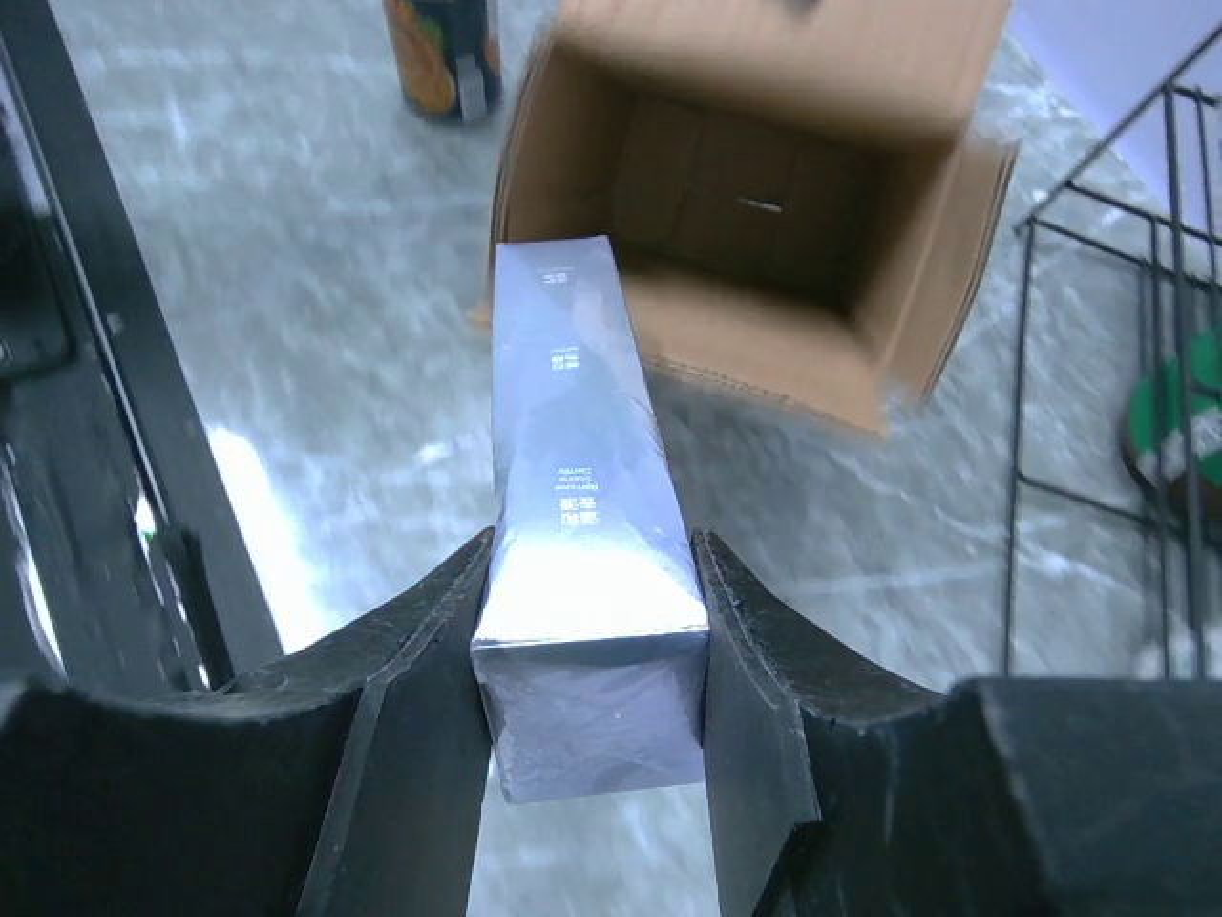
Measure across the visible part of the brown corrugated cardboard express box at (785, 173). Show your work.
Physical size ≈ 17.9 cm
Edge pixels: (519, 100), (993, 231)
Size in pixels = √((993 - 519)² + (231 - 100)²) = 492 px
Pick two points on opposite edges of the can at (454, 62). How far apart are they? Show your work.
Physical size ≈ 6.8 cm
Edge pixels: (396, 62), (499, 62)
Size in pixels = 499 - 396 = 103 px
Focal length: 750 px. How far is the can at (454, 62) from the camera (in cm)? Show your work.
Depth = focal length × physical size / size in pixels = 750 × 6.8 / 103 = 49.5 cm
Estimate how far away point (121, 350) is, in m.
0.46
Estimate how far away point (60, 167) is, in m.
0.50
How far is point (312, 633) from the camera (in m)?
0.41
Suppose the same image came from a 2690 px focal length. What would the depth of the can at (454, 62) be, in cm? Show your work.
Depth = focal length × physical size / size in pixels = 2690 × 6.8 / 103 = 177.6 cm
